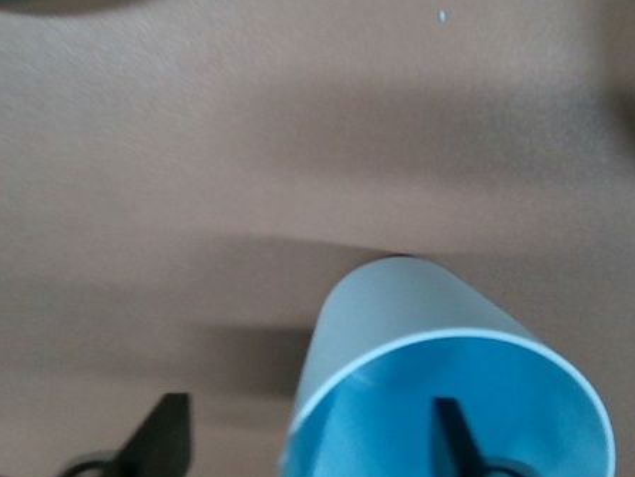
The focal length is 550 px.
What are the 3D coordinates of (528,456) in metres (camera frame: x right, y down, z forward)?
(0.059, 0.060, 0.150)

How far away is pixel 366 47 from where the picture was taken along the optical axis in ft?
0.578

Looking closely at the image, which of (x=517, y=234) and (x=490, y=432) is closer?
(x=490, y=432)

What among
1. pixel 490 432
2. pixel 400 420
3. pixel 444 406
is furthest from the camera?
pixel 400 420

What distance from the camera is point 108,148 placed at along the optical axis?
18.5 cm

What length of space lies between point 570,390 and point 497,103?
96 mm

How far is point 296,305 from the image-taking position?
20.0 cm

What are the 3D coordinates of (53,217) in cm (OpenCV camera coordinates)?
(-9.0, -0.7, 19.1)

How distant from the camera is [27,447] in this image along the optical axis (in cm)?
21.6

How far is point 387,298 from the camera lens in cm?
14.6

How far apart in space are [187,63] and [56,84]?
0.043 meters

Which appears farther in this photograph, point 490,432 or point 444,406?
point 490,432

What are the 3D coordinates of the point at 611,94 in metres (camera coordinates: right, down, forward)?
(0.099, -0.049, 0.180)

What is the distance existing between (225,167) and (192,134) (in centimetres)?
1.5

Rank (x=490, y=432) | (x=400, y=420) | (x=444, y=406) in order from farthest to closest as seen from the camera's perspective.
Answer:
(x=400, y=420), (x=490, y=432), (x=444, y=406)

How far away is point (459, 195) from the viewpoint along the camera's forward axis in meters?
0.189

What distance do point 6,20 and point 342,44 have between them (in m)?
0.105

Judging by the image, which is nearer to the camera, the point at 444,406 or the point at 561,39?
the point at 444,406

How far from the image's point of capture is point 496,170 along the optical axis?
0.613ft

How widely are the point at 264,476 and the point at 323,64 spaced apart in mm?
158

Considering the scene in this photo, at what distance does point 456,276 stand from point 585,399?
7.2cm

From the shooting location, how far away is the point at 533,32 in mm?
174

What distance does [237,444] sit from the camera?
21.6 cm
